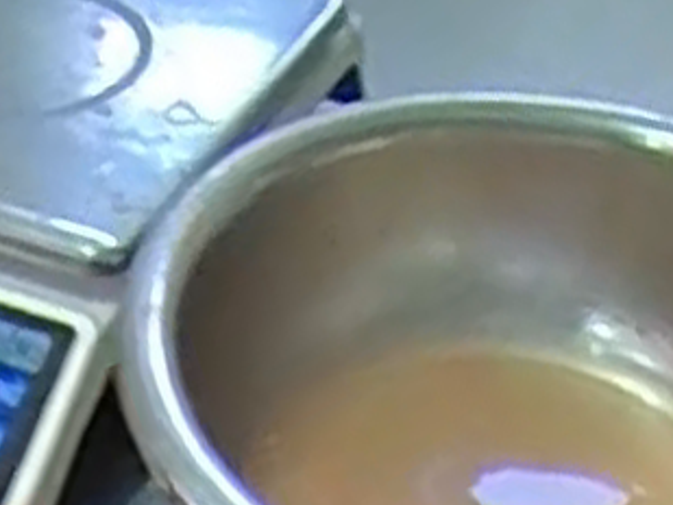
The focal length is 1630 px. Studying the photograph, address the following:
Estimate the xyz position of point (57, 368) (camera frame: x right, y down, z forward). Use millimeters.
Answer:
(-103, 43, 597)

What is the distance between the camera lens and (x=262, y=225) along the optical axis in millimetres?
642

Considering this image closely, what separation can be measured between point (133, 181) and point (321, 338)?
9.7cm

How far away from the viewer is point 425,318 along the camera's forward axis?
64.8cm

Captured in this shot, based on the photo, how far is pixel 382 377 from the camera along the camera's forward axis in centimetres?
65.3

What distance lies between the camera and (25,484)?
58.7 centimetres

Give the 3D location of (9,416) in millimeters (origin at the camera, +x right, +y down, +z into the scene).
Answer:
(-121, 61, 597)

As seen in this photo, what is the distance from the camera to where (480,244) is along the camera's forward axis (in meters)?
0.631

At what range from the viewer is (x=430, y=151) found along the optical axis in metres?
0.659

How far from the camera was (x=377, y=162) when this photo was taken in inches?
25.92

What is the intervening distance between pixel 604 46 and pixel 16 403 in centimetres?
65.7

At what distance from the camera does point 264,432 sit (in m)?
0.642

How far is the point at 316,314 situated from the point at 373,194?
0.053 metres

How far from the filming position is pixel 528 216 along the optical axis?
667 millimetres

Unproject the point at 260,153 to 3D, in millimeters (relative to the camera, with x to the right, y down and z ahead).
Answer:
(-30, -39, 643)

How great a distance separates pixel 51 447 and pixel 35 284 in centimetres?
6.6
